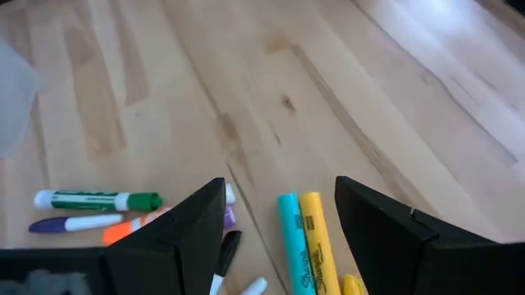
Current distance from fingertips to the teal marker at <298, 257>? 12.1 centimetres
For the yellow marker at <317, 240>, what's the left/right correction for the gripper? 3.4 centimetres to the right
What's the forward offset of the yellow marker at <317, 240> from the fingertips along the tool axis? 7.5 centimetres
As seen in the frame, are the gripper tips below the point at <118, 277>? no
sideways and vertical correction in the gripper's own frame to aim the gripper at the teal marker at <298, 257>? 1.8 centimetres to the right, then 9.9 centimetres down
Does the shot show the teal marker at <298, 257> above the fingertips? no
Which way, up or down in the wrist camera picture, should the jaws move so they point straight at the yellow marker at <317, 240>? down
